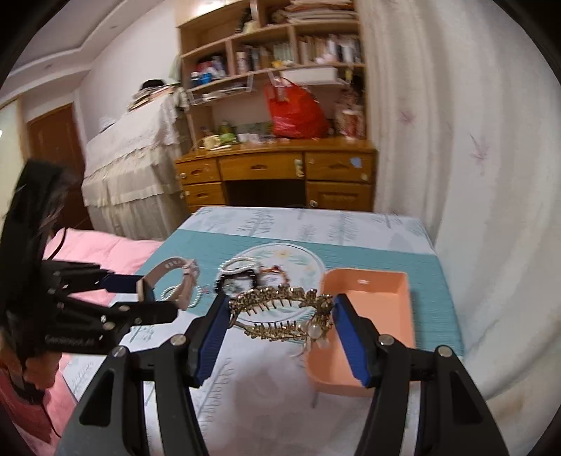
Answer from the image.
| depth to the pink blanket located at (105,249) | 773 mm |
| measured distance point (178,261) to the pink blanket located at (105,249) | 946 mm |
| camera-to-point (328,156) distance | 947 mm |
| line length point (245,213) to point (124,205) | 1421 mm |
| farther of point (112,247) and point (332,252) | point (112,247) |
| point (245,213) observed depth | 594 mm |
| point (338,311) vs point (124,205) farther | point (124,205) |
